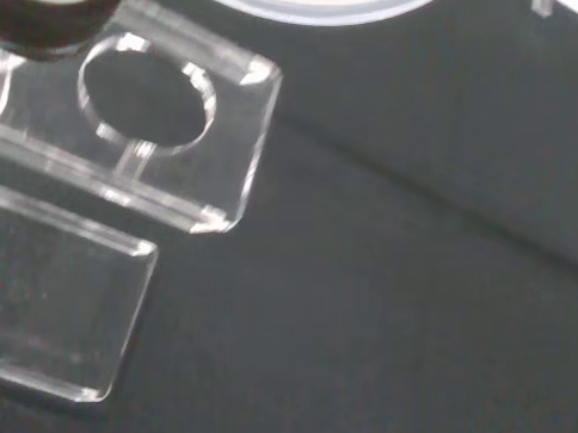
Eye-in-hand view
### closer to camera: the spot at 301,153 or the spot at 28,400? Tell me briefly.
That would be the spot at 28,400.

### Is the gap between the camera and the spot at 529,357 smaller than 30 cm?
nope

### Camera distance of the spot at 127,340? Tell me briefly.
It's 40.9 cm away.

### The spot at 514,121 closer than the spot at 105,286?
nope

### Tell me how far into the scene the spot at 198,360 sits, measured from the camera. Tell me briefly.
It's about 42.1 cm away.

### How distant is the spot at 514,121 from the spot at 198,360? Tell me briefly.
Looks like 38.0 cm.

